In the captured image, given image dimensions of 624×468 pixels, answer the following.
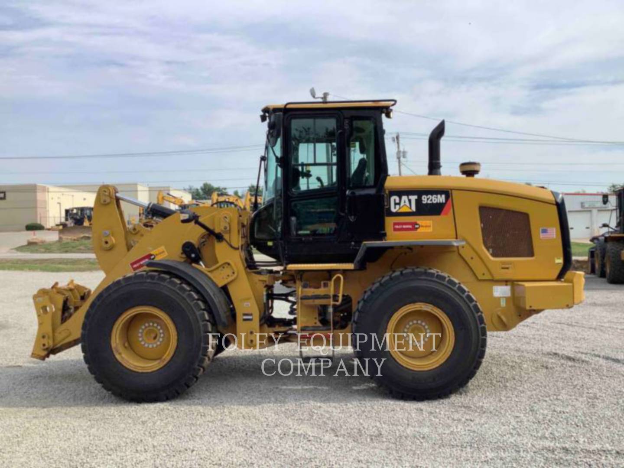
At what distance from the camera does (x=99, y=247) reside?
6.16 meters

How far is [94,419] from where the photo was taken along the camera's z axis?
4.87 metres

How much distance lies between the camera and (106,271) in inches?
243

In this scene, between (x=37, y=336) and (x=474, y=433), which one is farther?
(x=37, y=336)

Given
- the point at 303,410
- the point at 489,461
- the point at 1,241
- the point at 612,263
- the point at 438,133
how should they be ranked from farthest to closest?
the point at 1,241, the point at 612,263, the point at 438,133, the point at 303,410, the point at 489,461

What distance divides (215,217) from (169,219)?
1.63 feet

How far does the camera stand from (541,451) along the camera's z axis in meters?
4.03

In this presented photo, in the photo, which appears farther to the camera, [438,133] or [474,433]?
[438,133]

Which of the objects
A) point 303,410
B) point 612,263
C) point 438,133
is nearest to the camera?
point 303,410

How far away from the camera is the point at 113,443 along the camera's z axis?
4285 millimetres

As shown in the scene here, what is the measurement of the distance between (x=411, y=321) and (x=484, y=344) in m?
0.71

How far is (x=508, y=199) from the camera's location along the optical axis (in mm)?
5848

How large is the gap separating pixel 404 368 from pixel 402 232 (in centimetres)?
136

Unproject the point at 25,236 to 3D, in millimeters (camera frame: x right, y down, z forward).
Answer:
(-25204, 210, 49531)

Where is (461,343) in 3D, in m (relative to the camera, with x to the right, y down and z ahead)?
(1.41, 1.03, 5.29)

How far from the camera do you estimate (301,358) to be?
6.17 meters

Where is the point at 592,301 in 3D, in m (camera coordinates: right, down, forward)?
(5.96, 1.44, 11.96)

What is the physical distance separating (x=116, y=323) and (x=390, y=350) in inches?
104

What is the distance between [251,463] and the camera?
3926 millimetres

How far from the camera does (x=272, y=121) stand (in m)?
5.71

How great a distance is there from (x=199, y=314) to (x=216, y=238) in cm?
86

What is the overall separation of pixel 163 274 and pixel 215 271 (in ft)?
1.72

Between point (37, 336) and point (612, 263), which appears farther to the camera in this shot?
point (612, 263)
